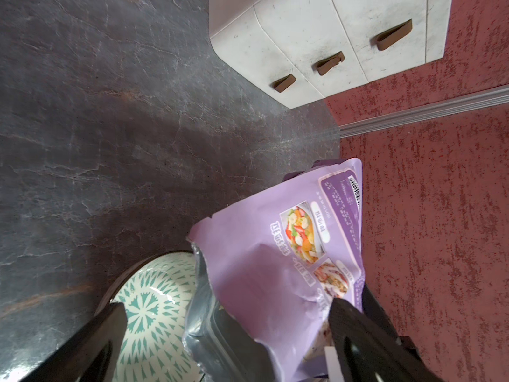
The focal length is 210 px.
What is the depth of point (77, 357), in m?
0.066
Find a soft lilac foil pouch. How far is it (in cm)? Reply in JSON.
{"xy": [280, 267], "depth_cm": 13.4}
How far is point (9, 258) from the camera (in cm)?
14.6
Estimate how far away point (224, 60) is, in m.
0.325
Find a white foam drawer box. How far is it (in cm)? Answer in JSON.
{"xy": [307, 49], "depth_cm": 30.3}
